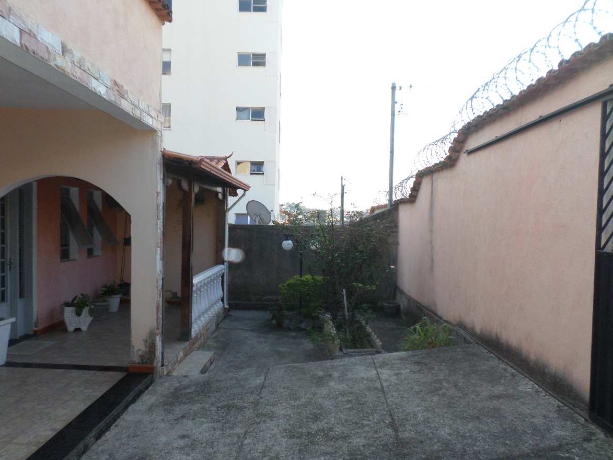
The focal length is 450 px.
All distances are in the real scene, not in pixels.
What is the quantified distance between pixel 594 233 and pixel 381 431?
7.47ft

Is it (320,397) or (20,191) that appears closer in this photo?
(320,397)

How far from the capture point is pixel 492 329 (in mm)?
5249

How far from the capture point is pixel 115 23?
167 inches

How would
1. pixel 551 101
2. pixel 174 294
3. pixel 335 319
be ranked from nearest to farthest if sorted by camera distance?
pixel 551 101 → pixel 335 319 → pixel 174 294

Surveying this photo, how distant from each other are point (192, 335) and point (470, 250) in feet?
13.9

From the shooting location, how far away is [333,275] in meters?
8.03

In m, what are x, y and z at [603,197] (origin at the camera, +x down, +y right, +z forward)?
(-0.24, 2.20, 3.40)

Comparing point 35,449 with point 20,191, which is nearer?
point 35,449

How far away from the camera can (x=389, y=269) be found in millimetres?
8067

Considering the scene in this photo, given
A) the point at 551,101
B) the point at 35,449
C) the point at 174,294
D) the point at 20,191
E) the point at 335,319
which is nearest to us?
the point at 35,449

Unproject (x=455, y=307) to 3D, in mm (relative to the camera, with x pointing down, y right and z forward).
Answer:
(1146, 2195, 6688)

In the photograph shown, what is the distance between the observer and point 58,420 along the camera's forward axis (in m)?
3.93

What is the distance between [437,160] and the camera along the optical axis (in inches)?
321

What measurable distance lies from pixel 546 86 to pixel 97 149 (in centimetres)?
472

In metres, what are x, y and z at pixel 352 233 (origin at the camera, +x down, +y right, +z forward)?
(0.06, 0.80, 7.86)

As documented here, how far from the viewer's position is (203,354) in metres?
6.69

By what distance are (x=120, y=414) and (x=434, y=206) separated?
6.04 meters

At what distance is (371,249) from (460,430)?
438 centimetres

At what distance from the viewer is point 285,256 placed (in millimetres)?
11180

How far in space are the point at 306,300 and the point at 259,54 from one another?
13.8 meters

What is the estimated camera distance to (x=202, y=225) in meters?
9.79

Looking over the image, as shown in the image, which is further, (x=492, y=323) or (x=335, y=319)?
(x=335, y=319)
